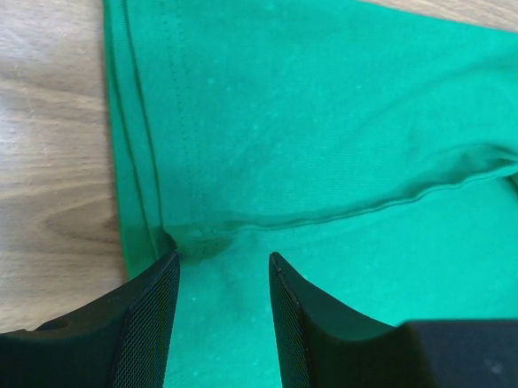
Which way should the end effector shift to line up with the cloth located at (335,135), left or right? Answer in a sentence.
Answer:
The side of the gripper that the cloth located at (335,135) is on is the right.
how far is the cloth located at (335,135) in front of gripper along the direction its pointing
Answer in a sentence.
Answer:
Only counting the approach direction, the cloth located at (335,135) is forward of the fingertip plane by 7.3 cm.
